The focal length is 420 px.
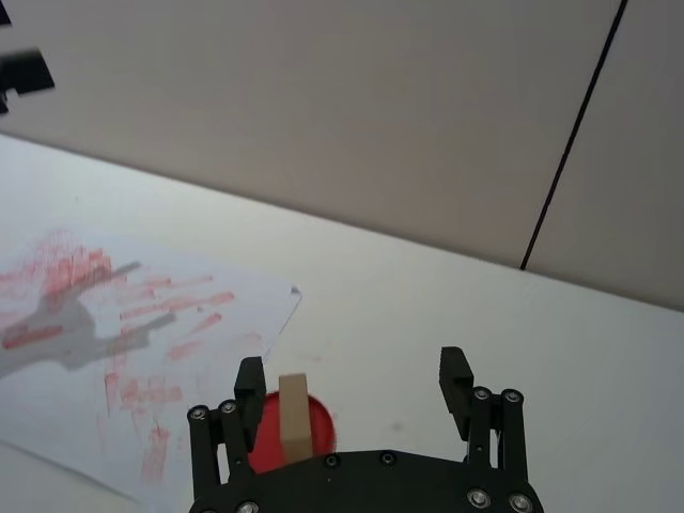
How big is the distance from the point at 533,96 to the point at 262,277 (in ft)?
0.976

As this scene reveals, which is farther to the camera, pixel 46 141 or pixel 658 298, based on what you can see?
pixel 46 141

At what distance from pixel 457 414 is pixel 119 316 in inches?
12.32

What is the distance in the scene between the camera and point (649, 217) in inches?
15.26

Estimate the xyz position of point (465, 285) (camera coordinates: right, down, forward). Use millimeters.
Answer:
(118, 29, 411)

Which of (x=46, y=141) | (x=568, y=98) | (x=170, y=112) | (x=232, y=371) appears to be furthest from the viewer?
(x=46, y=141)

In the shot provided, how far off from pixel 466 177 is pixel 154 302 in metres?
0.322

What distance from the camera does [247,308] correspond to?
1.230ft

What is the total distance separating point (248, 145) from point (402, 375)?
0.318 metres

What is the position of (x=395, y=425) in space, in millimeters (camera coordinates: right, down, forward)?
(37, 122, 301)

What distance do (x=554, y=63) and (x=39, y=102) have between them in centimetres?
62.6

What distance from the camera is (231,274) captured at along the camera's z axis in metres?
0.407

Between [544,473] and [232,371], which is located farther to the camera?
[232,371]

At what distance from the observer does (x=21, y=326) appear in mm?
348

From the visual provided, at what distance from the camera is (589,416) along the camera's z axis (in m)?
0.316

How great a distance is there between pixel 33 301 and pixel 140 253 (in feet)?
0.323

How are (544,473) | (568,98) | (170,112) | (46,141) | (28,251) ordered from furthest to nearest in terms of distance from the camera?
(46,141) > (170,112) > (28,251) > (568,98) > (544,473)

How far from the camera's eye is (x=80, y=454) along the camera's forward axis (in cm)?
27.1

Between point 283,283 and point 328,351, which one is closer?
point 328,351

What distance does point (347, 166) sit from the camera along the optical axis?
0.464m

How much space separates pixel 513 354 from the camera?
0.353m

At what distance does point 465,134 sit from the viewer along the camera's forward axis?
40.5cm

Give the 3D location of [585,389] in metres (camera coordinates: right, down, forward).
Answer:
(0.192, 0.106, 0.333)
